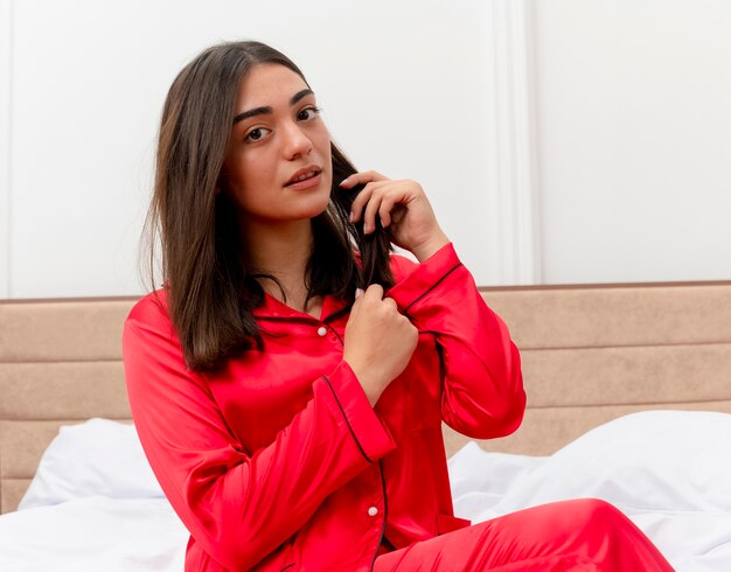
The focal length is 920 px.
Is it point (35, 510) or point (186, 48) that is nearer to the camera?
point (35, 510)

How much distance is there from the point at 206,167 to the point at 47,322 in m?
1.66

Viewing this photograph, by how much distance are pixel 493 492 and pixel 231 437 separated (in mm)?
1239

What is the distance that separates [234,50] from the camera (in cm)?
141

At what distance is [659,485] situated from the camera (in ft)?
6.88

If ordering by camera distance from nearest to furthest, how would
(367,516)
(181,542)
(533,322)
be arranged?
(367,516) < (181,542) < (533,322)

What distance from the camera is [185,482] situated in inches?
48.2

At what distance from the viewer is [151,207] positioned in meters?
1.52

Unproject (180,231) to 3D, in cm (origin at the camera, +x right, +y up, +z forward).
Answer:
(-28, 8, 141)

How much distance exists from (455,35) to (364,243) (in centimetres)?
160

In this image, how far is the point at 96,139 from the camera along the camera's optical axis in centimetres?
300

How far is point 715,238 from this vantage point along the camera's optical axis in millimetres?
2896

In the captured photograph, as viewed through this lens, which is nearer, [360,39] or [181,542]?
[181,542]

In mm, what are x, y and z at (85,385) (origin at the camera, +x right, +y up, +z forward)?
(-853, -304, 2814)

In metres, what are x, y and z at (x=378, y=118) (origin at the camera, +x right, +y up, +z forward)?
(0.04, 0.54, 2.95)

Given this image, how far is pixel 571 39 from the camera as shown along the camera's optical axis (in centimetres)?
294

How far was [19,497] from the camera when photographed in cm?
281

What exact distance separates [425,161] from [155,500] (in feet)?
4.31

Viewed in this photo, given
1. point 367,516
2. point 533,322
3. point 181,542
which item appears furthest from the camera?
point 533,322

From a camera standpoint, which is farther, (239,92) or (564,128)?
(564,128)

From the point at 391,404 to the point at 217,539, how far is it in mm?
329

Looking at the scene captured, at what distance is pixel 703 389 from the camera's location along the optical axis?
108 inches

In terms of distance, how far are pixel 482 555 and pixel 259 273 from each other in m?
0.58
